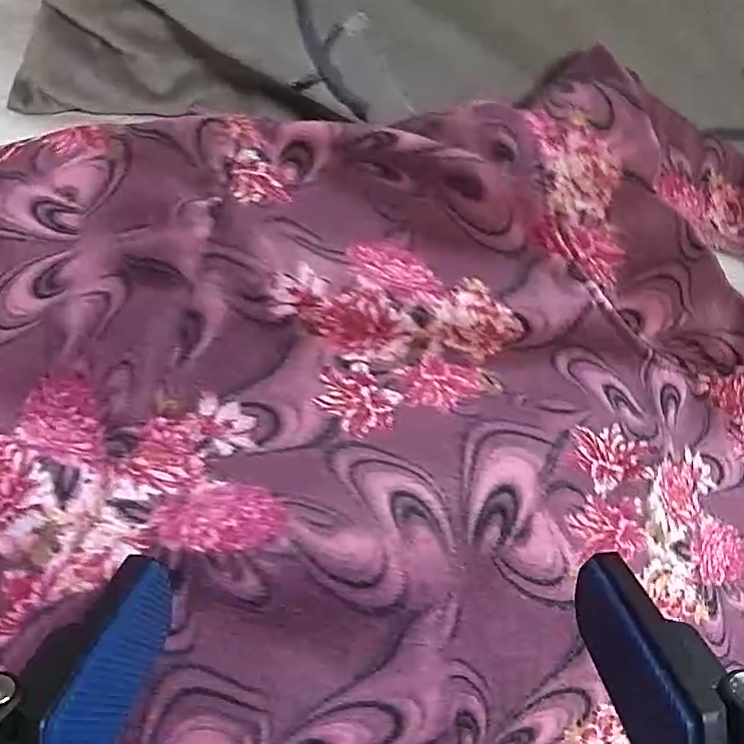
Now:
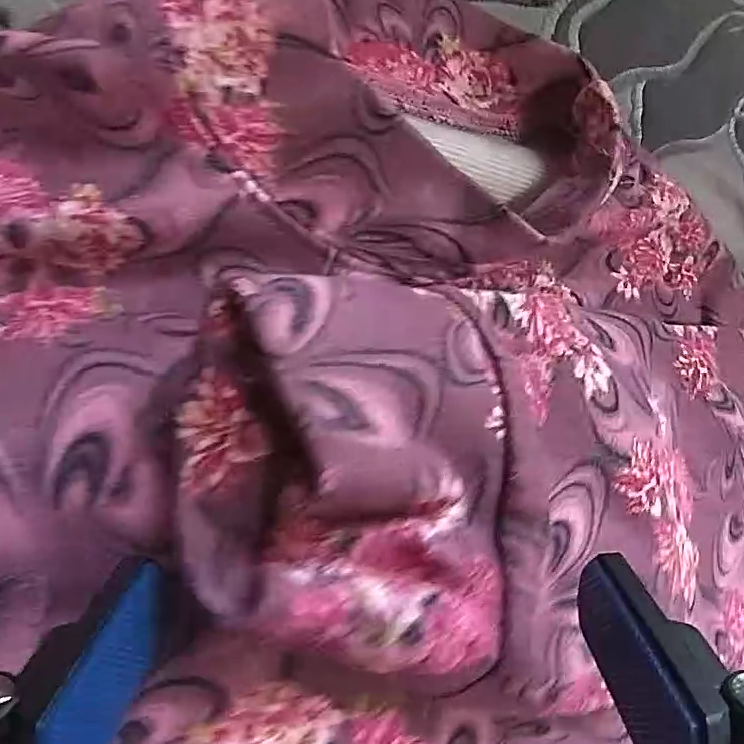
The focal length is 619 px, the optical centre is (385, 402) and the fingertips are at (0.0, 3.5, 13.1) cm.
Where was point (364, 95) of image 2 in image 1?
[686, 229]
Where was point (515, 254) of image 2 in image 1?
out of view
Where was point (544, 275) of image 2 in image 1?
out of view
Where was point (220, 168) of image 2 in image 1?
[577, 278]
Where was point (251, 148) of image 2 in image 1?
[599, 264]
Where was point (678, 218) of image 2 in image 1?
out of view
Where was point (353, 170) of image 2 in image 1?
[672, 288]
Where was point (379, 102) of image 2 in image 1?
[695, 235]
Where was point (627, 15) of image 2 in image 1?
out of view
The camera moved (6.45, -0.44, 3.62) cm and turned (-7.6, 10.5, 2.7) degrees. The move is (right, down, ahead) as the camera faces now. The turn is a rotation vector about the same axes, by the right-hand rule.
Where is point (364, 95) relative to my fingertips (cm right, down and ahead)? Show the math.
Same point in image 1: (686, 229)
Lens distortion: too large to triangulate
Depth by eye ≈ 14.6 cm
Right of the camera ≈ -0.5 cm
Down from the camera ≈ -7.9 cm
From the fingertips = (right, down, depth) - fingertips = (-0.5, -7.9, 14.6) - (0.0, 3.5, 13.1) = (-0.5, -11.4, 1.5) cm
Between the fingers? no
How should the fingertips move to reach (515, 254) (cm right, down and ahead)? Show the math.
Same point in image 1: out of view, so can't triangulate
Depth by eye ≈ 17.3 cm
Right of the camera ≈ 3.8 cm
Down from the camera ≈ -4.3 cm
From the fingertips = (right, down, depth) - fingertips = (3.8, -4.3, 17.3) - (0.0, 3.5, 13.1) = (3.8, -7.8, 4.2) cm
Between the fingers? no
